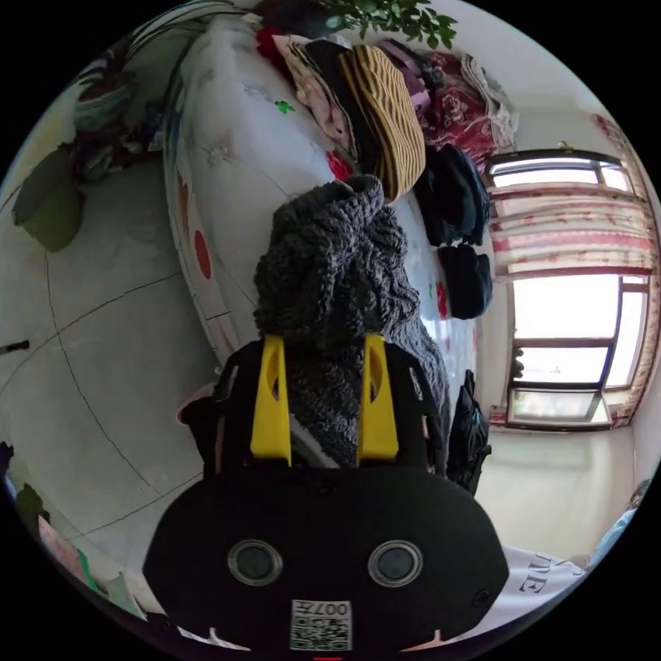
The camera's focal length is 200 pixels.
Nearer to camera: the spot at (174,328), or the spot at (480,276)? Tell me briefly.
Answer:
Pretty sure it's the spot at (480,276).
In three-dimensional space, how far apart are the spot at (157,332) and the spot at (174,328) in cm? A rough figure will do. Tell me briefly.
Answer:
About 10cm.
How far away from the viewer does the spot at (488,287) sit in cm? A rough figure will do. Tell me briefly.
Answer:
Estimated at 76cm.
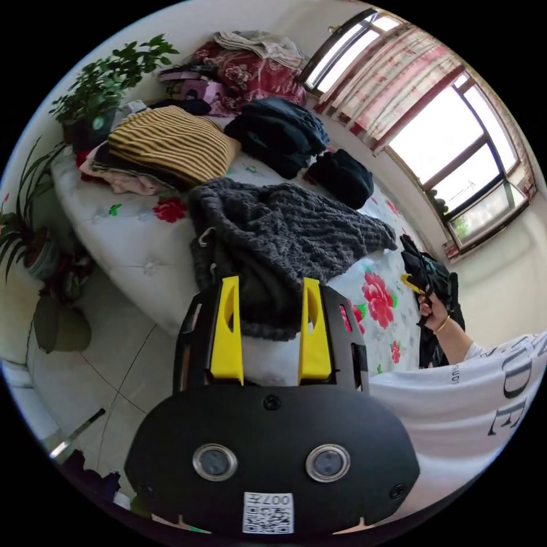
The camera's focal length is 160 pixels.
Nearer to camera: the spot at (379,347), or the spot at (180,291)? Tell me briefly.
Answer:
Pretty sure it's the spot at (180,291).
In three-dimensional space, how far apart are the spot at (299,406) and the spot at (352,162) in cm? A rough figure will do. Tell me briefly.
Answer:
About 97cm.
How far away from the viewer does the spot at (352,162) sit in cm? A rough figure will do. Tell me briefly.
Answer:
Estimated at 65cm.
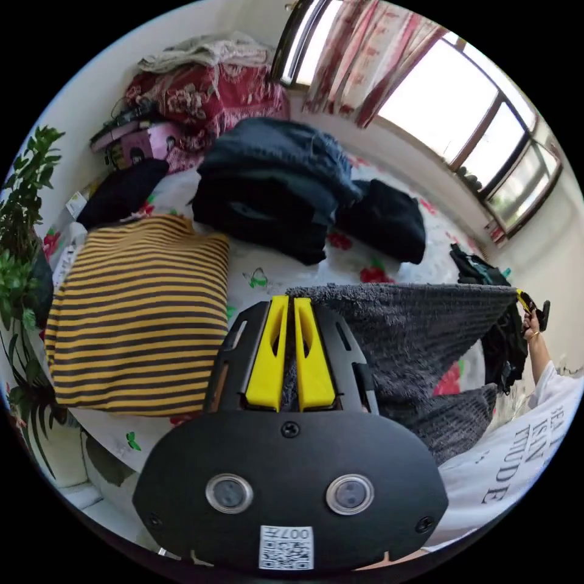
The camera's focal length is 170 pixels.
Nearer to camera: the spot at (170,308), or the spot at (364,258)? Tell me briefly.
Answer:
Pretty sure it's the spot at (170,308).
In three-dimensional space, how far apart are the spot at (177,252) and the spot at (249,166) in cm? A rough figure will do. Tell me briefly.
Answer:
About 24cm.
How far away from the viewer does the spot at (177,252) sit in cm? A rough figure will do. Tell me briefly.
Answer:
Estimated at 29cm.
